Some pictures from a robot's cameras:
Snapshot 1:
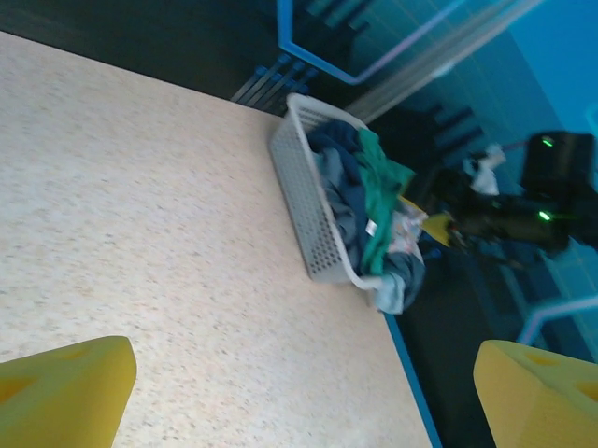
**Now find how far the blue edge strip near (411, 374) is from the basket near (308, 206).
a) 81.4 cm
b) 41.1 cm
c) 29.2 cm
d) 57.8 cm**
b

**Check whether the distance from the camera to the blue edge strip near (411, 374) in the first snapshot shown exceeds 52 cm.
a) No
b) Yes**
b

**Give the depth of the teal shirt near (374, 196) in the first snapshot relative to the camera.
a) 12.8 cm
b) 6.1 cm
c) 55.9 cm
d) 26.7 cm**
c

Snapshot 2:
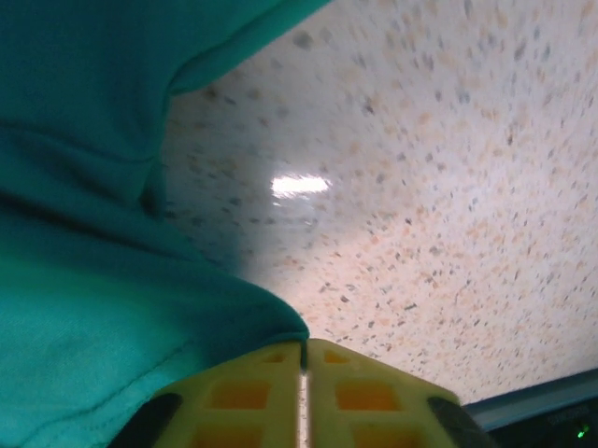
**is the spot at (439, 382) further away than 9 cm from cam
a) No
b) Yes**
b

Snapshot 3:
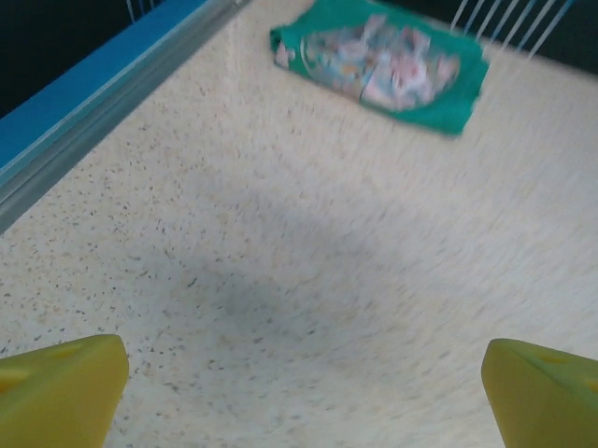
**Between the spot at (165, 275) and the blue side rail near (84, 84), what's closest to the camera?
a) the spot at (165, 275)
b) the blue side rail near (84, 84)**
a

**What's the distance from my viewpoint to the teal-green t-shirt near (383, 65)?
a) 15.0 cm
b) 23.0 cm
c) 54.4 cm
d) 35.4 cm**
d

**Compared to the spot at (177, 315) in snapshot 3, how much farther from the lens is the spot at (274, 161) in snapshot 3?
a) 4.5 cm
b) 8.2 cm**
b

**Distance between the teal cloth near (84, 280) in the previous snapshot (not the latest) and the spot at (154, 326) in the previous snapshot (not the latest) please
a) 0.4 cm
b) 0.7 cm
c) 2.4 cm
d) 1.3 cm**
c

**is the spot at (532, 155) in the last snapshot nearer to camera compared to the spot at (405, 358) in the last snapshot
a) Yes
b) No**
b

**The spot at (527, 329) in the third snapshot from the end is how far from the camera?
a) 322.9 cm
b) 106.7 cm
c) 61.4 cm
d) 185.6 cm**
c

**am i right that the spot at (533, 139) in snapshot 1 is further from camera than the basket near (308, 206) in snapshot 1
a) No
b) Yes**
a

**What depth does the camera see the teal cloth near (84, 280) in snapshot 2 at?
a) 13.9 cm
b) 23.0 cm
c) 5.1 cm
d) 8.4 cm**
d

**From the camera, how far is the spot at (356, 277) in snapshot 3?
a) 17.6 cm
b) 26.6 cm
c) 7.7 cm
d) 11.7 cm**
b

